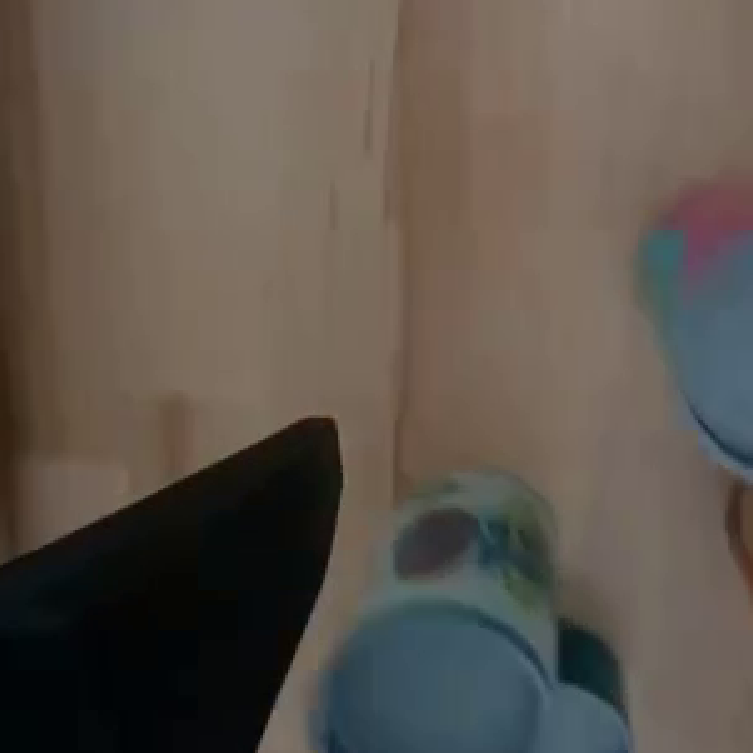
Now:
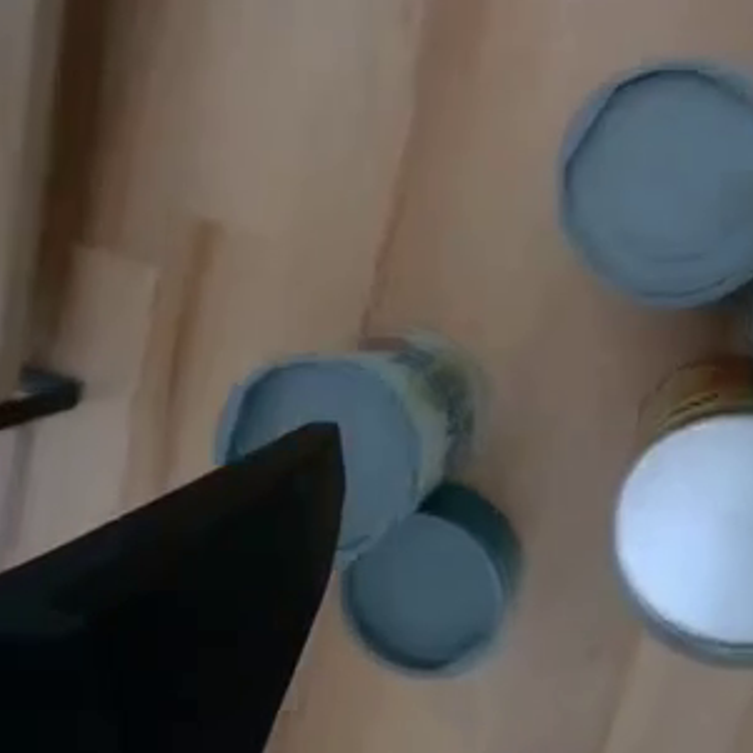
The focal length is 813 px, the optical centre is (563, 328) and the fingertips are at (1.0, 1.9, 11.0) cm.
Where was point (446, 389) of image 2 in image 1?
[534, 562]
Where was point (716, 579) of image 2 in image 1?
out of view
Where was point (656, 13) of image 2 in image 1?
[683, 84]
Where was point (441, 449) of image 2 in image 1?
[551, 634]
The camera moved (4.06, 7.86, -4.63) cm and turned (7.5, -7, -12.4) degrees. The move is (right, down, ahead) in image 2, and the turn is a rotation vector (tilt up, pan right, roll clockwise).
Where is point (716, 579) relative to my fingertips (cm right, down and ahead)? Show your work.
In image 1: out of view, so can't triangulate
Depth by eye ≈ 20.1 cm
Right of the camera = (x - centre x) × depth / focal length = (716 - 563) × 20.1 / 813 = 3.8 cm
Down from the camera = (y - centre y) × depth / focal length = (579 - 328) × 20.1 / 813 = 6.2 cm
Offset = (right, down, depth) - fingertips = (3.8, 6.2, 20.1) - (1.0, 1.9, 11.0) = (2.8, 4.3, 9.1) cm
Between the fingers? no
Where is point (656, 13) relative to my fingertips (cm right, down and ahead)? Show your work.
In image 1: (683, 84)
Lens distortion: small
Without the rotation = (683, 84) rotated by (-7.5, 7, 12.4) degrees = (820, 232)
Shift in y = 232 - 13 = 219 px
Pixels from centre = 232 - 328 = -96 px
Depth = (focal length × move down - pixels from centre × move ahead) / shift = (813 × 7.86 - (-96) × (-4.63)) / 219 = (6390.18 - 444.48) / 219 = 5945.7 / 219 = 27.1 cm
Right of the camera = (x - centre x) × depth / focal length = (656 - 563) × 27.1 / 813 = 3.1 cm
Down from the camera = (y - centre y) × depth / focal length = (13 - 328) × 27.1 / 813 = -10.5 cm
Offset = (right, down, depth) - fingertips = (3.1, -10.5, 27.1) - (1.0, 1.9, 11.0) = (2.1, -12.4, 16.1) cm
Between the fingers? no
